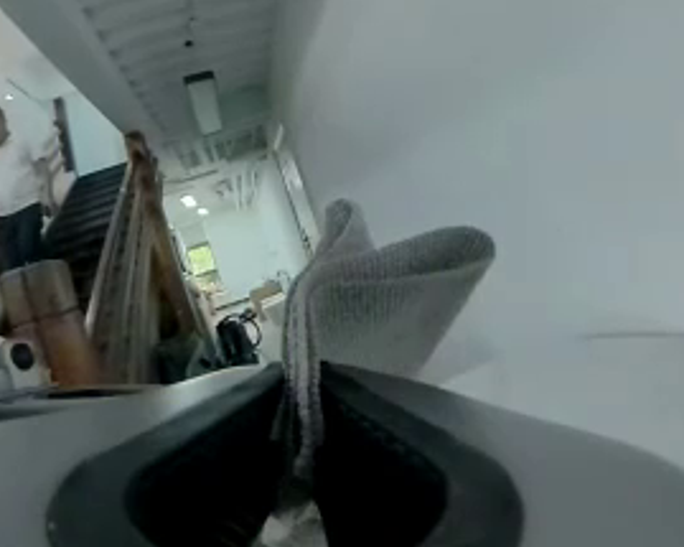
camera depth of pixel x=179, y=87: 256 cm.
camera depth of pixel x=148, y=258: 256 cm.
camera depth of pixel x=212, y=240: 421 cm.
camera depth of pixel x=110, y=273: 161 cm.
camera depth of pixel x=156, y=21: 165 cm.
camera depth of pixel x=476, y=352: 141 cm.
